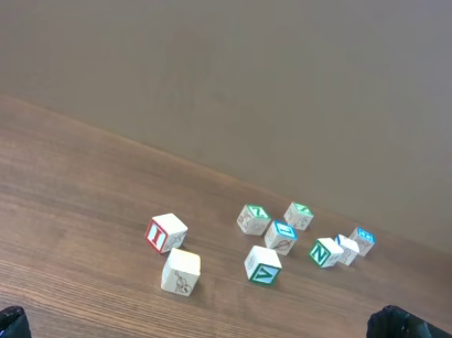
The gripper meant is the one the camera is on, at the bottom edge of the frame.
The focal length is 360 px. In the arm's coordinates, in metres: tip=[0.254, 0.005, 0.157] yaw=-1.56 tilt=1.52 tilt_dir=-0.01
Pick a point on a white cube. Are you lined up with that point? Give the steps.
White cube: pixel (179, 275)
Where the gripper would land if it went straight down: below the picture
Gap right in the picture ≈ 0.035 m
Gap up in the picture ≈ 0.192 m
Picture right, in the arm's axes = (cos(yaw), sin(yaw)) = (cos(-1.56), sin(-1.56)) = (0.011, -1.000)
Picture up, in the arm's axes = (-sin(yaw), cos(yaw)) = (1.000, 0.011)
Move = gap right × picture right + gap up × picture up = 0.035 × (0.011, -1.000) + 0.192 × (1.000, 0.011) = (0.192, -0.033) m
Target = tip + move = (0.254, 0.005) + (0.192, -0.033) = (0.446, -0.028) m
Distance to move = √(0.192² + (-0.033)²) = 0.195 m
Lined up (within 0.02 m)? 0.195 ≥ 0.02, so no
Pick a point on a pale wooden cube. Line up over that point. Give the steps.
Pale wooden cube: pixel (167, 230)
Where the gripper would land if it went straight down: below the picture
Gap right in the picture ≈ 0.015 m
Gap up in the picture ≈ 0.246 m
Picture right, in the arm's axes = (cos(yaw), sin(yaw)) = (cos(-1.56), sin(-1.56)) = (0.011, -1.000)
Picture up, in the arm's axes = (-sin(yaw), cos(yaw)) = (1.000, 0.011)
Move = gap right × picture right + gap up × picture up = 0.015 × (0.011, -1.000) + 0.246 × (1.000, 0.011) = (0.246, -0.012) m
Target = tip + move = (0.254, 0.005) + (0.246, -0.012) = (0.500, -0.007) m
Distance to move = √(0.246² + (-0.012)²) = 0.246 m
Lined up before moving (within 0.02 m)? 0.246 ≥ 0.02, so no
